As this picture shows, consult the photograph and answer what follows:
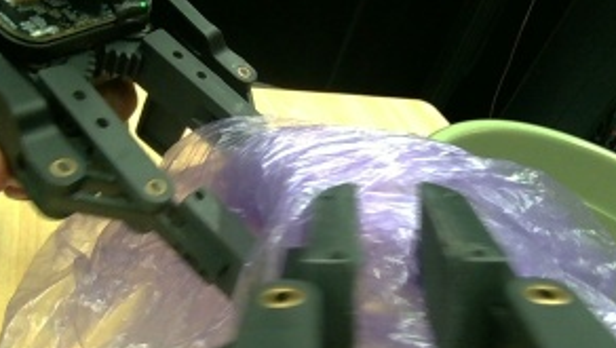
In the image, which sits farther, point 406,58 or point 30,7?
point 406,58

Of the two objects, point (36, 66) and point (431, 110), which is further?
point (431, 110)

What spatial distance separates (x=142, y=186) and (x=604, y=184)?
0.24 m

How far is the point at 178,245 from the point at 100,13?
8.2 centimetres

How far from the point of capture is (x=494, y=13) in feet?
4.60

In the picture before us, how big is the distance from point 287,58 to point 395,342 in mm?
1484

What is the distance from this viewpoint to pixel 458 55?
4.882 ft

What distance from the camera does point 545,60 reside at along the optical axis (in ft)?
4.70

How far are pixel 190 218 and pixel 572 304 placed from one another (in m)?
0.10

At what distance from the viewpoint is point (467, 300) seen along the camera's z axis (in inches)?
2.86

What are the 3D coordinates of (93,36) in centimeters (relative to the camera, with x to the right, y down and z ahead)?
(-7.0, -4.5, 15.8)

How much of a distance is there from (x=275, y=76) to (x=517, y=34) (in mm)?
808

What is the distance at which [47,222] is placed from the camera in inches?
13.60

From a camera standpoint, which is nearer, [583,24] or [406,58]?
[583,24]

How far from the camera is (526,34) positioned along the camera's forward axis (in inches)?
56.93

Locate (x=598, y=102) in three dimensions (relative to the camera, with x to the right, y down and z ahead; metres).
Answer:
(0.916, -0.227, 1.375)

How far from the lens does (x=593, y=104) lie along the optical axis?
138.4cm

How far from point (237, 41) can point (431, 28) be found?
0.64 meters

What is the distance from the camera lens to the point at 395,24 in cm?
151.5

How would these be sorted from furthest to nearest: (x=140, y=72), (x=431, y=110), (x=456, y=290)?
1. (x=431, y=110)
2. (x=140, y=72)
3. (x=456, y=290)

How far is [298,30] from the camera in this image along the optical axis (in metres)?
1.47

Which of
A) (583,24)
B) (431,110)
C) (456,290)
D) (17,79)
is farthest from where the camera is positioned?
(583,24)

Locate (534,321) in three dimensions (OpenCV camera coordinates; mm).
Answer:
(31, 20, 60)
